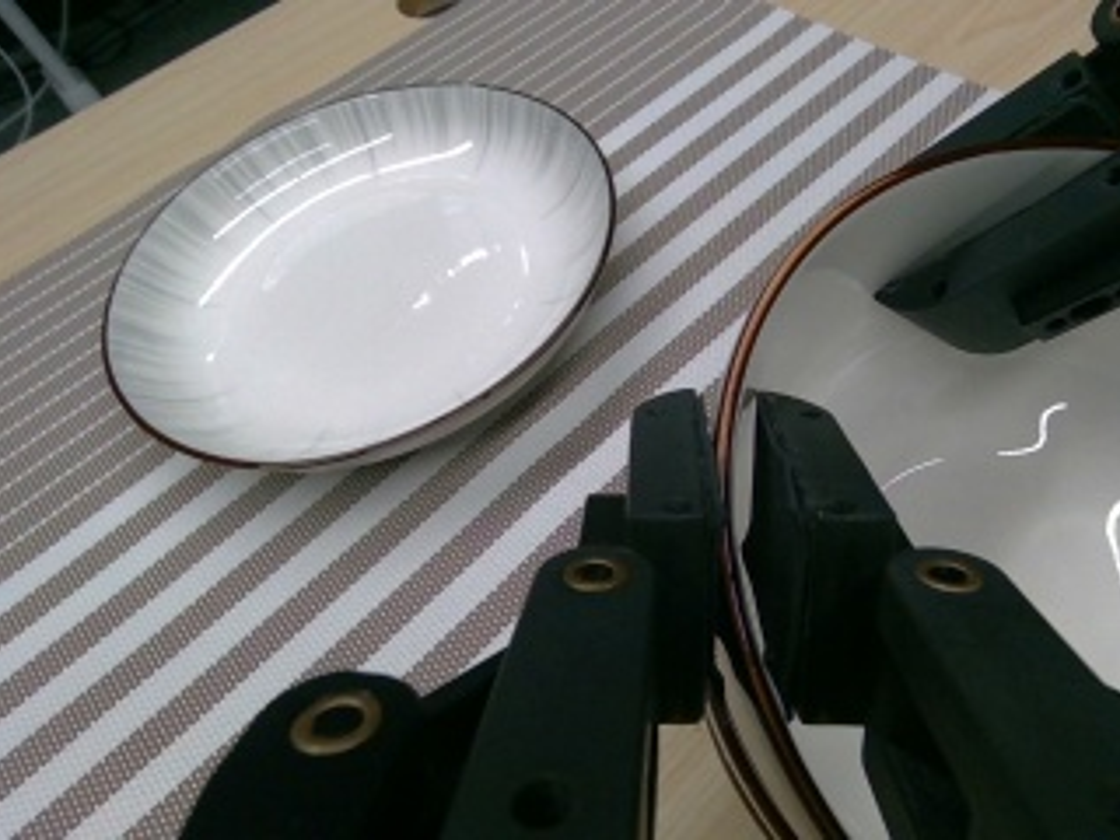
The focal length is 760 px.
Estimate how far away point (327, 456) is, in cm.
21.4
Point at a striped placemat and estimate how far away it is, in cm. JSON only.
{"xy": [148, 582], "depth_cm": 23.7}
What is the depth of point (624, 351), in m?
0.26
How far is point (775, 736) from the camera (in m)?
0.07
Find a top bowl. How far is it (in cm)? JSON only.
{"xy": [355, 285], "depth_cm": 29.0}
